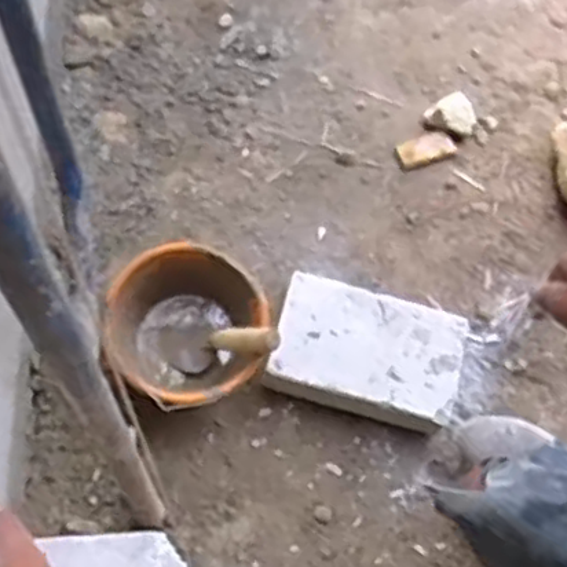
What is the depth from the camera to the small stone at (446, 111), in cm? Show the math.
Edge pixels: (421, 115), (476, 115)
Actual size across the view ≈ 10.9 cm
Apparent size = 476 − 421 = 55 px
Focal length ≈ 840 px
Depth = focal length × actual size / apparent size = 840 × 10.9 / 55 = 166.5 cm
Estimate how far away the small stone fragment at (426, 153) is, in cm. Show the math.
Edge pixels: (396, 159), (452, 139)
Actual size across the view ≈ 11.7 cm
Apparent size = √((452 − 396)² + (159 − 139)²) = 59 px
Depth = focal length × actual size / apparent size = 840 × 11.7 / 59 = 166.6 cm
